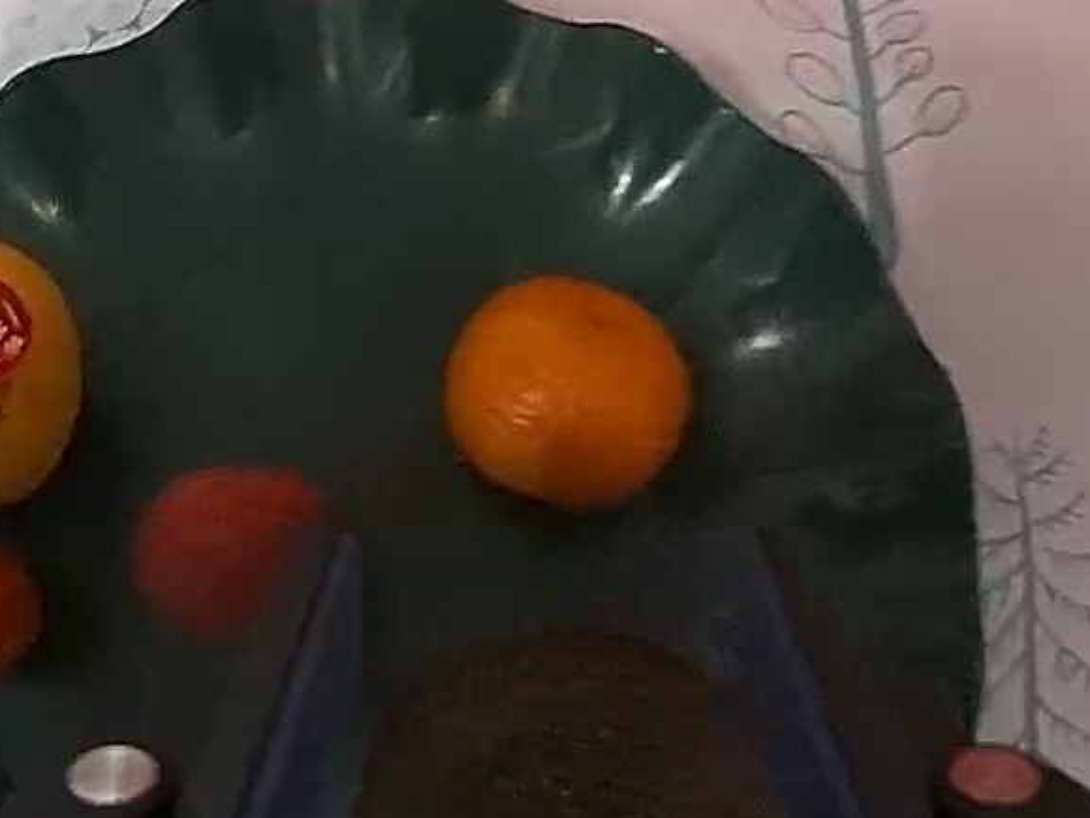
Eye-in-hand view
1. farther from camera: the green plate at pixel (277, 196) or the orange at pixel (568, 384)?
The green plate.
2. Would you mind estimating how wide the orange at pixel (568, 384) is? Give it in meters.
Approximately 0.040 m.
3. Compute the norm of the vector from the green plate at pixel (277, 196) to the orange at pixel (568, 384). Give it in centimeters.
Approximately 8.4 cm.
